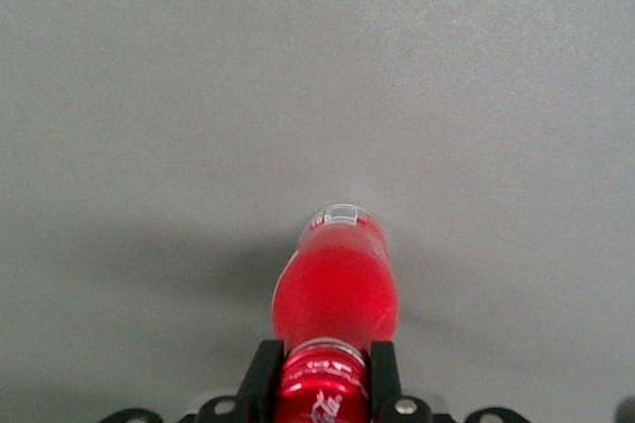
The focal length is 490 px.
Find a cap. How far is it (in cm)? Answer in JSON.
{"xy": [323, 403], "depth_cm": 11.8}
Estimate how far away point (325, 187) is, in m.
0.296
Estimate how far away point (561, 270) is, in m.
0.304
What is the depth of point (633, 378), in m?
0.316
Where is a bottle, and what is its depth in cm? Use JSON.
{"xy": [335, 304], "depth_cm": 15.8}
